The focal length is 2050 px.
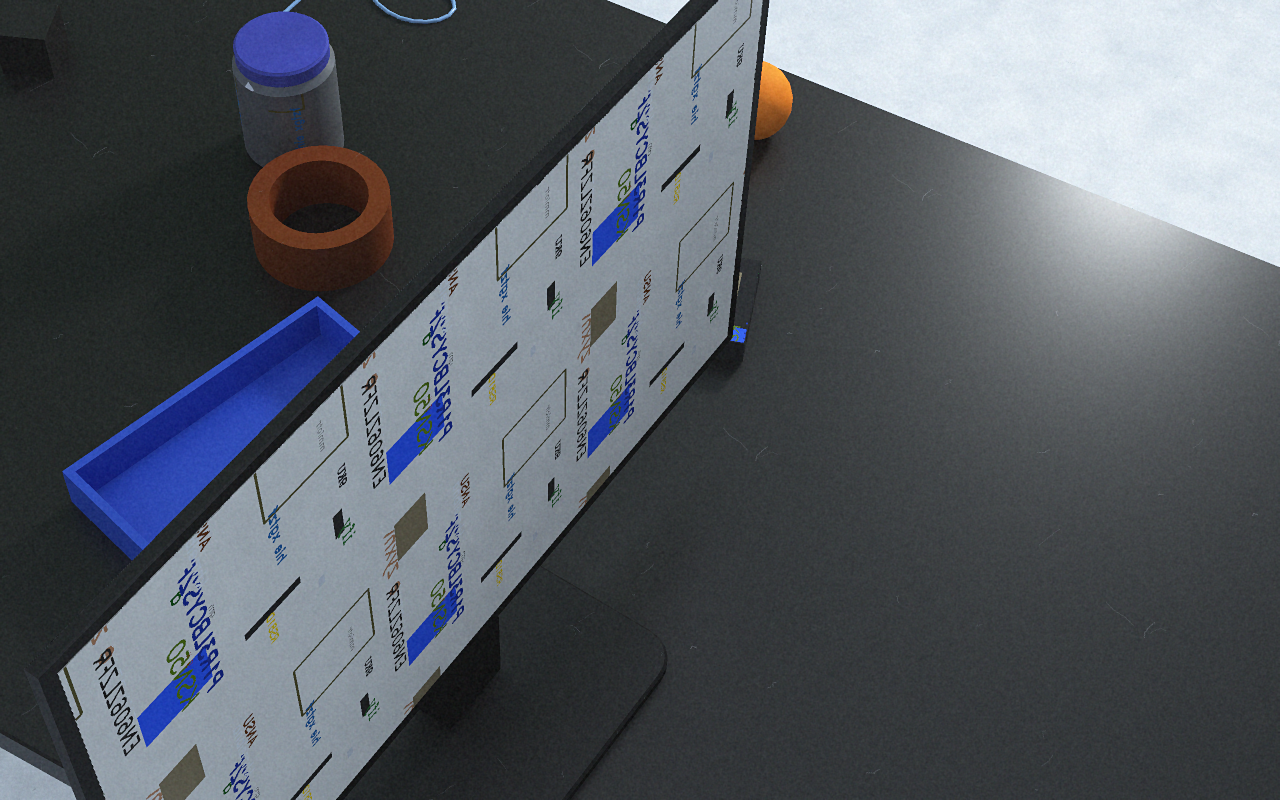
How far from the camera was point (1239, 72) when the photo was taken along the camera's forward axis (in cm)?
297.0

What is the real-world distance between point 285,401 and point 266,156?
22.9 cm

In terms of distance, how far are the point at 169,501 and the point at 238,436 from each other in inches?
2.81

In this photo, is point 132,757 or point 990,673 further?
point 990,673

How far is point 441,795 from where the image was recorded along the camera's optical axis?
130.2 centimetres

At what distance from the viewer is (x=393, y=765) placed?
4.311 ft

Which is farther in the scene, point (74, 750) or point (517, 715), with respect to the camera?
point (517, 715)

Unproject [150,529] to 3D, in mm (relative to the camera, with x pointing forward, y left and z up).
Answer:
(1426, 341, -90)

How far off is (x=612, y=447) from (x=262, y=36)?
0.487 metres

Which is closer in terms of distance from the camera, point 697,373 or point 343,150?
point 697,373

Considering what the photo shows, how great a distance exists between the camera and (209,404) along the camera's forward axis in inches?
58.45

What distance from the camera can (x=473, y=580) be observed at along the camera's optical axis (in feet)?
3.968

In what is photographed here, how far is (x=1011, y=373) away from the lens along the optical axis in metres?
1.542

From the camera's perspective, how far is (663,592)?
141.3 centimetres

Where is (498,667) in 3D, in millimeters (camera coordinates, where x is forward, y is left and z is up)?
(1355, 94, -177)

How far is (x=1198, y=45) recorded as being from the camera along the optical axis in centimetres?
300.3

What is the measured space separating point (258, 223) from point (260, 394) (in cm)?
13.6
